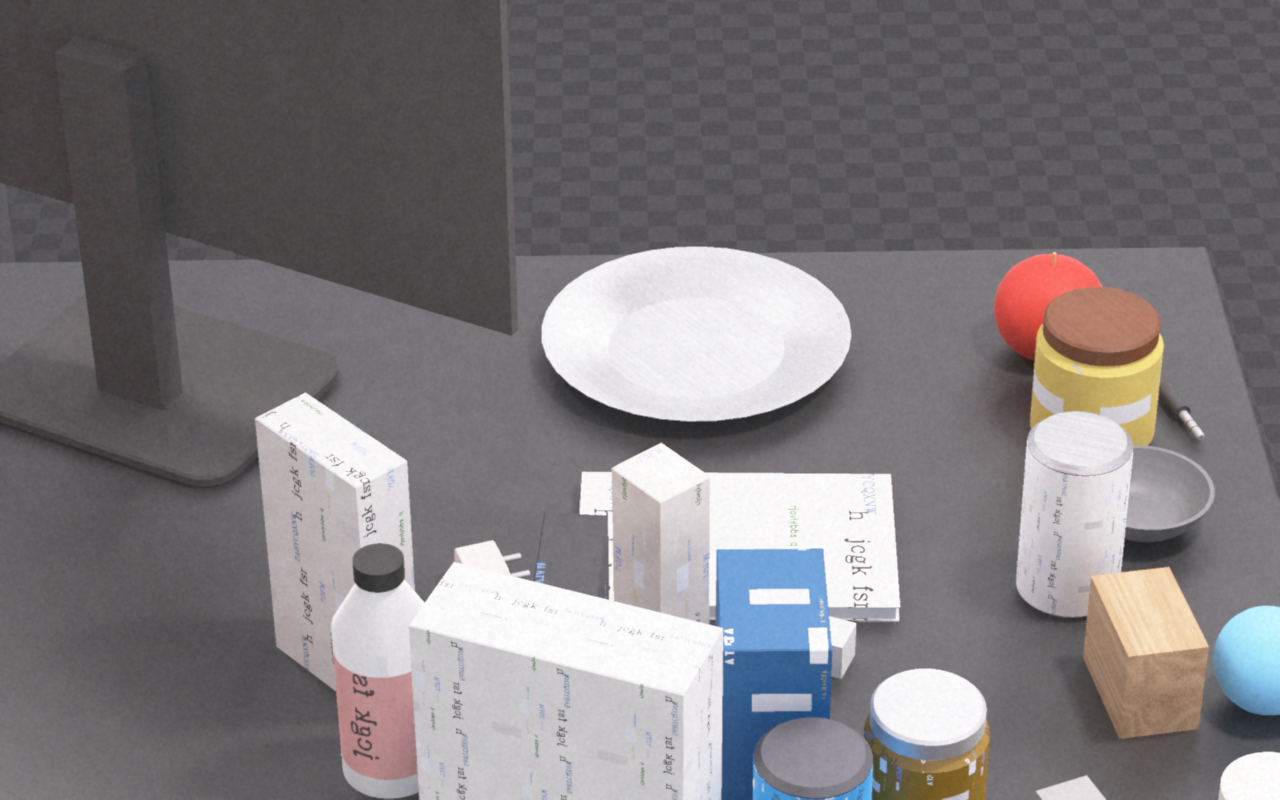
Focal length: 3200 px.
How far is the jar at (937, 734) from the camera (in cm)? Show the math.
True size ≈ 7.1 cm
Opposite edges: (864, 734), (989, 734)
Apparent size = 989 − 864 = 125 px
Distance from the camera = focal length × true size / apparent size = 3200 × 7.1 / 125 = 181.8 cm
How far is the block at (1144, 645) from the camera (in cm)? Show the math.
True size ≈ 10.1 cm
Opposite edges: (1135, 571), (1156, 733)
Apparent size = √((1156 − 1135)² + (733 − 571)²) = 163 px
Distance from the camera = focal length × true size / apparent size = 3200 × 10.1 / 163 = 198.3 cm
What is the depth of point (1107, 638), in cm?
195.9
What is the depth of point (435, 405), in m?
2.247
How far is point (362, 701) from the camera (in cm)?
187.6
